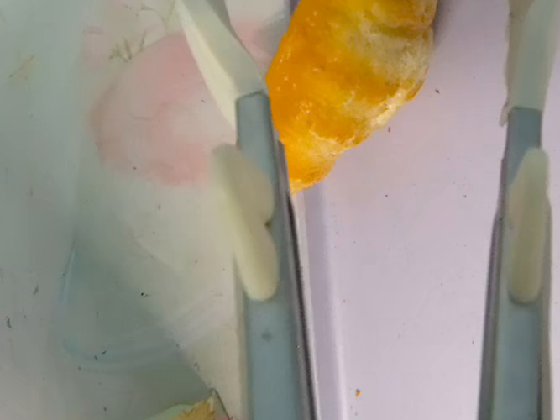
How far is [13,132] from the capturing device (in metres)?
0.40

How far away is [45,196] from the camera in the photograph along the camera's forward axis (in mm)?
385

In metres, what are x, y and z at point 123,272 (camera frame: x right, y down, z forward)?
(-0.082, 0.032, 0.346)

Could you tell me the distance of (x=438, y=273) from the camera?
221mm

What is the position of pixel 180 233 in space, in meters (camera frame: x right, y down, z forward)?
(-0.048, 0.011, 0.314)

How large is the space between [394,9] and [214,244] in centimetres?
16.4

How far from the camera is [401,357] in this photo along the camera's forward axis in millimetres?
237

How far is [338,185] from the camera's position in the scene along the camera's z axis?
246 millimetres

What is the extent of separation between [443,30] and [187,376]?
8.54 inches

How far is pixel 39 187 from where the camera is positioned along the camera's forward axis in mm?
388

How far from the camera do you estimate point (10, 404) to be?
440 millimetres

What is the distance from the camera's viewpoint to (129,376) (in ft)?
1.16

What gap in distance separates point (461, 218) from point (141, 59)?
0.624 feet

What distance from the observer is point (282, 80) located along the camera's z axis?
18.2 centimetres

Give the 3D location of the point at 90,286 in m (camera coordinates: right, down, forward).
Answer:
(-0.106, 0.041, 0.367)
